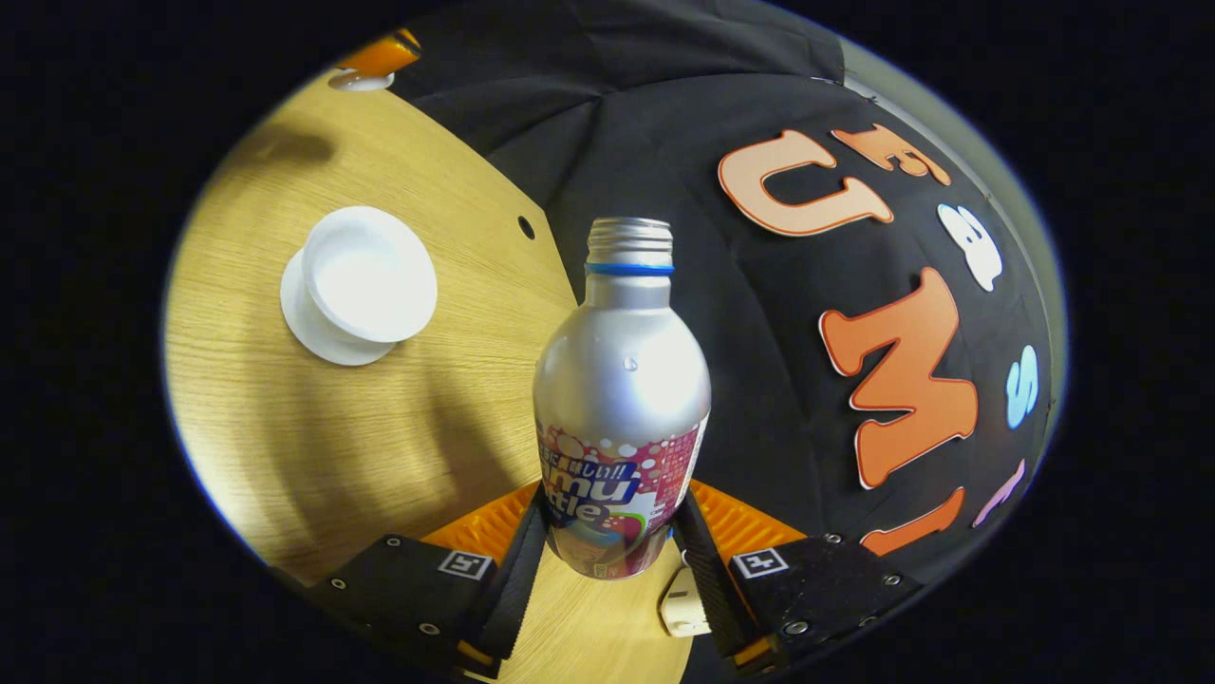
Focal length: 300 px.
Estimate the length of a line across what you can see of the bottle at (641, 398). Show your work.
Actual size: about 5.3 cm
Edge pixels: (533, 398), (709, 398)
Size in pixels = 709 - 533 = 176 px
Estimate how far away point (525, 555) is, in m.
0.078
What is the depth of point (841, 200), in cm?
35.1
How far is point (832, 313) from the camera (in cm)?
35.1
